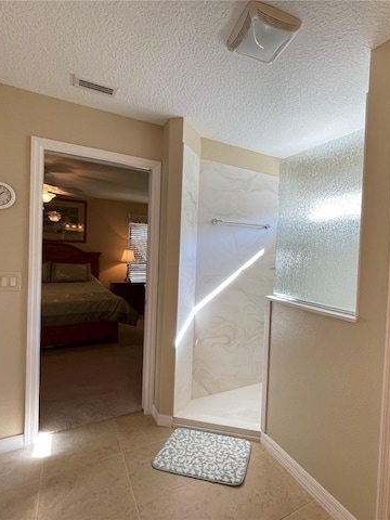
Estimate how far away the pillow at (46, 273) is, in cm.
484.0
